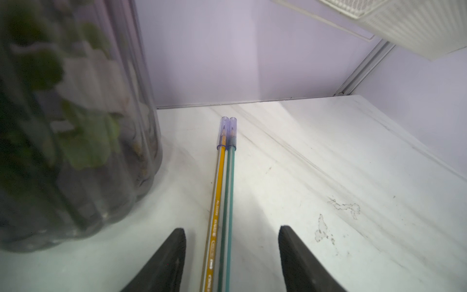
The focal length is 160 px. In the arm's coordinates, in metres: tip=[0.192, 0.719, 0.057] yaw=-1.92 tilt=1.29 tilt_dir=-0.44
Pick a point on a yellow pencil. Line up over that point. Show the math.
Yellow pencil: pixel (211, 240)
Spot straight below the gripper: (217, 251)
Error right in the image ≈ -0.005 m
Error up in the image ≈ 0.006 m
Image right, in the arm's axes = (cos(yaw), sin(yaw)) = (cos(-1.92), sin(-1.92)) = (-0.342, -0.940)
Image up, in the arm's axes = (-sin(yaw), cos(yaw)) = (0.940, -0.342)
Move = error right × image right + error up × image up = -0.005 × (-0.342, -0.940) + 0.006 × (0.940, -0.342) = (0.007, 0.003) m
Target = tip + move = (0.192, 0.719) + (0.007, 0.003) = (0.199, 0.722) m
Length of the move = √(0.007² + 0.003²) = 0.008 m
Already lined up (within 0.02 m)? 0.008 < 0.02, so yes
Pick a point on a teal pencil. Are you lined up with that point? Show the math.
Teal pencil: pixel (224, 260)
Spot straight below the gripper: (217, 251)
Error right in the image ≈ 0.006 m
Error up in the image ≈ -0.004 m
Image right, in the arm's axes = (cos(yaw), sin(yaw)) = (cos(-1.92), sin(-1.92)) = (-0.342, -0.940)
Image up, in the arm's axes = (-sin(yaw), cos(yaw)) = (0.940, -0.342)
Move = error right × image right + error up × image up = 0.006 × (-0.342, -0.940) + (-0.004) × (0.940, -0.342) = (-0.006, -0.004) m
Target = tip + move = (0.192, 0.719) + (-0.006, -0.004) = (0.186, 0.715) m
Length of the move = √((-0.006)² + (-0.004)²) = 0.007 m
Lined up (within 0.02 m)? 0.007 < 0.02, so yes
